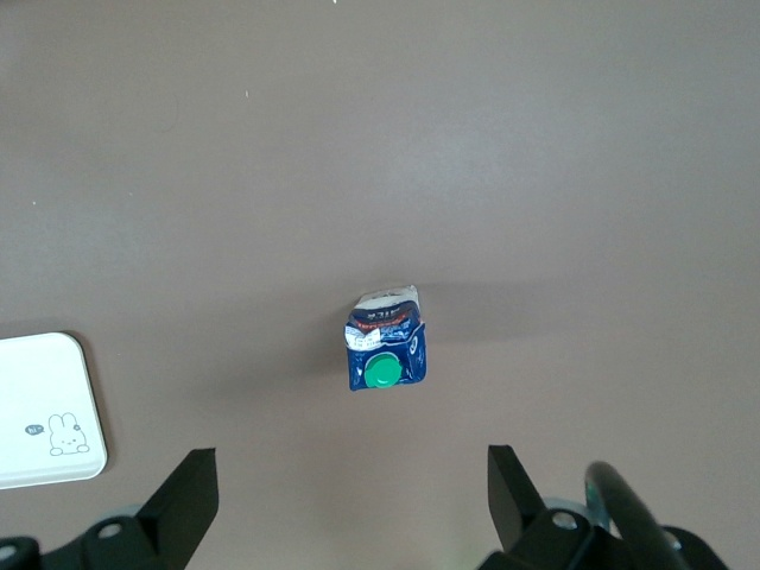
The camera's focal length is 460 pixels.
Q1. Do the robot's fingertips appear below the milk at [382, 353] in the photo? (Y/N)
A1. Y.

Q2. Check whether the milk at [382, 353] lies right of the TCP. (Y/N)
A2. Y.

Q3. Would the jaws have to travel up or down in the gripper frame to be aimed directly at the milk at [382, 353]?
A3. Down.

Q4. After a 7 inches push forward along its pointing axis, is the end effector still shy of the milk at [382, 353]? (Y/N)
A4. Y.

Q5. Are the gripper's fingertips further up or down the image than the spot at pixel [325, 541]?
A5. Up.

